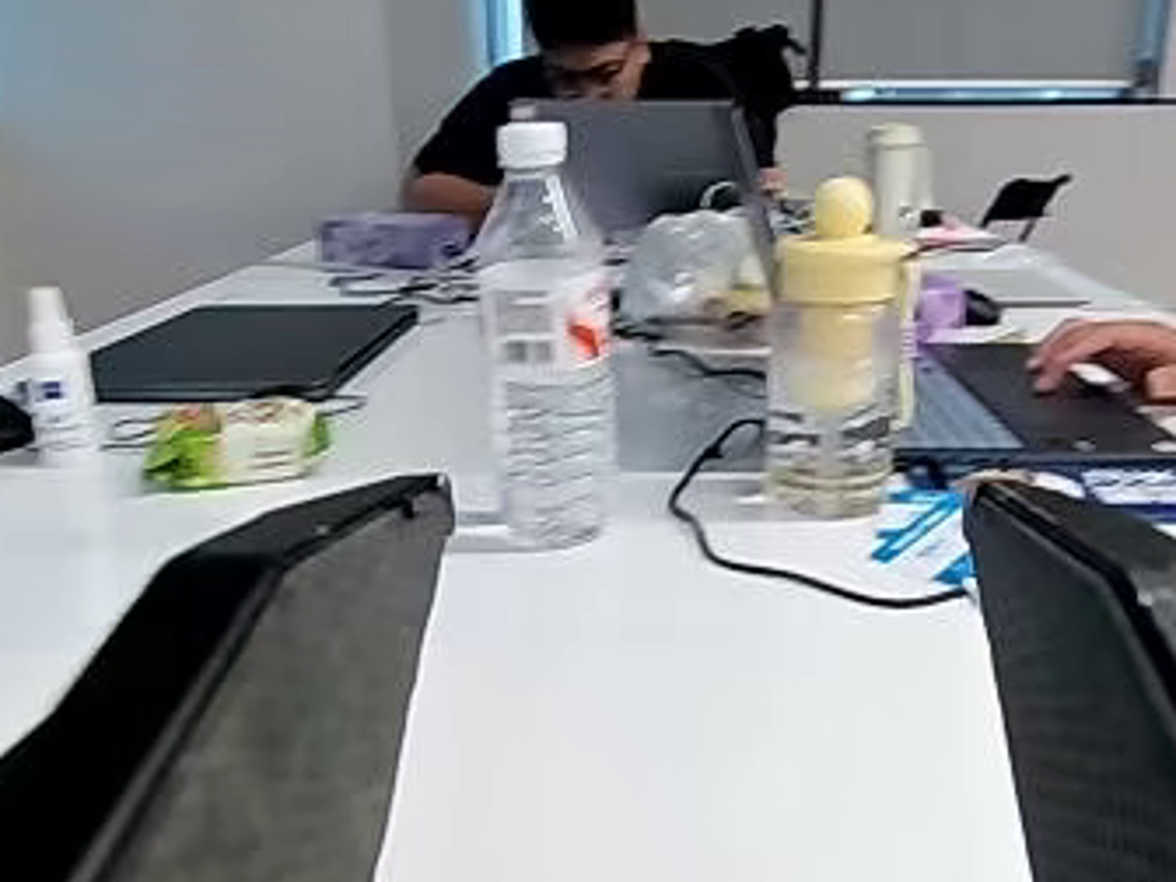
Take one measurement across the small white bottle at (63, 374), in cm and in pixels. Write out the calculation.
Actual size ~ 11.3 cm
Edge pixels: (63, 295), (63, 463)
Apparent size = 463 - 295 = 168 px
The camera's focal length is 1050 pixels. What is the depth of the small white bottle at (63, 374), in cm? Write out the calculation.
Depth = focal length * actual size / apparent size = 1050 * 11.3 / 168 = 70.6 cm
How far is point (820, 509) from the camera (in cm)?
64.7
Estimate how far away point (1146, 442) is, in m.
0.768
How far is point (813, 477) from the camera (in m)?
0.643
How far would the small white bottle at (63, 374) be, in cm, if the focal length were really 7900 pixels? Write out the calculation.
Depth = focal length * actual size / apparent size = 7900 * 11.3 / 168 = 531.4 cm
